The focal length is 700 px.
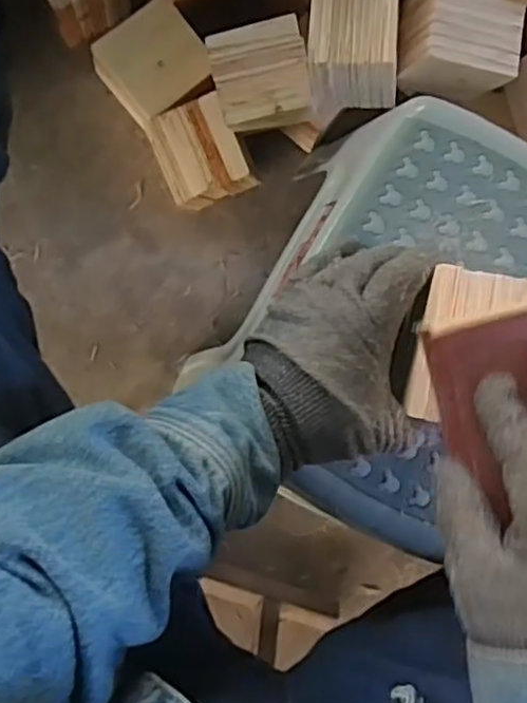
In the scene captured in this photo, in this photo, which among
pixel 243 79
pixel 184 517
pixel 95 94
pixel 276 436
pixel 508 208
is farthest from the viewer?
pixel 95 94

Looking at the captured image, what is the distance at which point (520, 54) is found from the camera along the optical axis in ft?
2.136

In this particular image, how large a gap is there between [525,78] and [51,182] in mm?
518

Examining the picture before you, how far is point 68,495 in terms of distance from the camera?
312 millimetres

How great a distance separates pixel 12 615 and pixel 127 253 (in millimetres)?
554

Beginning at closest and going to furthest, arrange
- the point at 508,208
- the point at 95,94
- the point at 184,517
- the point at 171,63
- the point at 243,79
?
the point at 184,517
the point at 508,208
the point at 243,79
the point at 171,63
the point at 95,94

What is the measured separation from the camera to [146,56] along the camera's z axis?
700mm

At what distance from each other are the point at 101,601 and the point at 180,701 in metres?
0.063

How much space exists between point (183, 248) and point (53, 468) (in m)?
0.498

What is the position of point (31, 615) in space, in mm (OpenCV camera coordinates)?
(-88, 99, 278)

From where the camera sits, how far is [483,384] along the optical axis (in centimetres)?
36.9

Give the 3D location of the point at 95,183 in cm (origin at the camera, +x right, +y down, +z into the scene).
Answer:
(-18.9, -19.0, 78.0)

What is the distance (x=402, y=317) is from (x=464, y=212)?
129 millimetres

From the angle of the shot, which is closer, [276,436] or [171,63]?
[276,436]

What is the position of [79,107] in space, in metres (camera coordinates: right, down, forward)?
(-0.206, -0.274, 0.768)

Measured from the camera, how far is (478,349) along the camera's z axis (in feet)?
1.236

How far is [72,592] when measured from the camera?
0.289 m

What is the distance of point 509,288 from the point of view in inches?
16.27

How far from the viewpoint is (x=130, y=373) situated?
30.72 inches

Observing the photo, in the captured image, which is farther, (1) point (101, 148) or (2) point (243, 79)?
(1) point (101, 148)

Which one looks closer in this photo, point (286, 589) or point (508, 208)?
point (508, 208)

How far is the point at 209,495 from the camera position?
0.352 metres

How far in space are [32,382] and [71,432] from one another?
54mm
